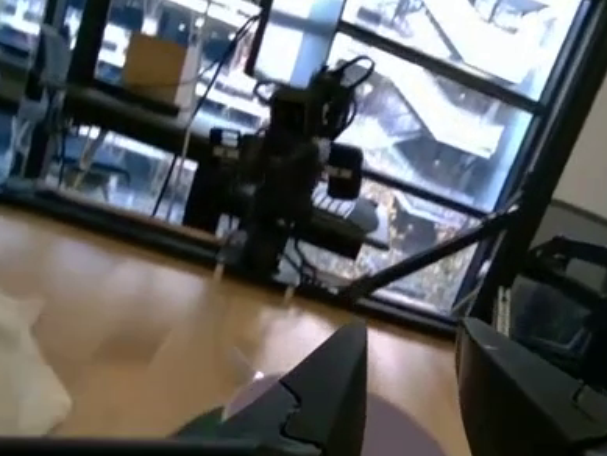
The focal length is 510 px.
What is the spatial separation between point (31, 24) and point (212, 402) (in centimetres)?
314.9

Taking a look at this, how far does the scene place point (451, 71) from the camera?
11.091 ft

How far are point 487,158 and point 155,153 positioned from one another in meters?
2.925

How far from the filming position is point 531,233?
740mm

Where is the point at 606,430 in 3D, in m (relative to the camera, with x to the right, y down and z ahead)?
(0.037, 0.025, 0.056)

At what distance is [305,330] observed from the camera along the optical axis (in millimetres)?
651

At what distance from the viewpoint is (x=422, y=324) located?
2.575ft

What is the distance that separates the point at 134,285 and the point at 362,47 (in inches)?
121.81

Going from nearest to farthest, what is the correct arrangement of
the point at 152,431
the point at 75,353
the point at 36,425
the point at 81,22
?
the point at 36,425, the point at 152,431, the point at 75,353, the point at 81,22

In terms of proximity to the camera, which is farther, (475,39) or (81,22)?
(475,39)

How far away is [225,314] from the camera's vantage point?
62.4 cm

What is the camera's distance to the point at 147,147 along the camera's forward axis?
110.2cm

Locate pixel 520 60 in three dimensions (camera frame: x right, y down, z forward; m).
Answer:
(1.464, -1.134, 3.315)

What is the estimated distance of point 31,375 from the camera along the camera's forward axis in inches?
14.48

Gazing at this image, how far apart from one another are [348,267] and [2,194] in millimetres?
547

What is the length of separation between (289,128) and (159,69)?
79.4 cm

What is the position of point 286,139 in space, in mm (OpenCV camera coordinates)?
(-19, -104, 610)

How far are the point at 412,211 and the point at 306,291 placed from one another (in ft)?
9.667

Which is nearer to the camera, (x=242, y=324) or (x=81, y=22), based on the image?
(x=242, y=324)

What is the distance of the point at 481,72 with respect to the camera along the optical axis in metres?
3.352

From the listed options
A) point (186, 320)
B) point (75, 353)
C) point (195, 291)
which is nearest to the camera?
point (75, 353)

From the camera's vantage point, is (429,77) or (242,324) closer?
(242,324)

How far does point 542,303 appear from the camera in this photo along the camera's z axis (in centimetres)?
201.5
